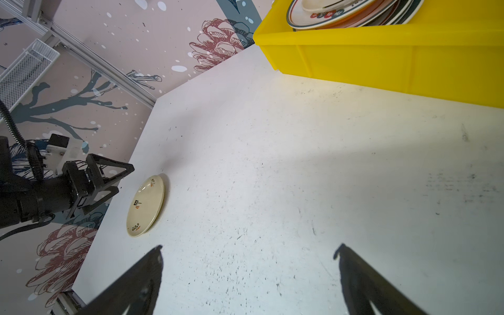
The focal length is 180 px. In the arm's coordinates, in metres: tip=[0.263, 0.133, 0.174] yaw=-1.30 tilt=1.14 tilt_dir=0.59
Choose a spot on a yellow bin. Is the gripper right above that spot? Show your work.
Yellow bin: pixel (438, 57)
Where the gripper would land: (328, 269)
Gap right in the picture ≈ 0.158 m
Gap up in the picture ≈ 0.163 m
Picture right, in the arm's axes = (cos(yaw), sin(yaw)) = (cos(-1.30), sin(-1.30)) = (0.267, -0.964)
Picture up, in the arm's axes = (-sin(yaw), cos(yaw)) = (0.964, 0.267)
Move = gap right × picture right + gap up × picture up = 0.158 × (0.267, -0.964) + 0.163 × (0.964, 0.267) = (0.199, -0.109) m
New position = tip + move = (0.263, 0.133) + (0.199, -0.109) = (0.462, 0.024) m
Distance to move = √(0.199² + (-0.109)²) = 0.227 m
Lined up (within 0.02 m)? 0.227 ≥ 0.02, so no
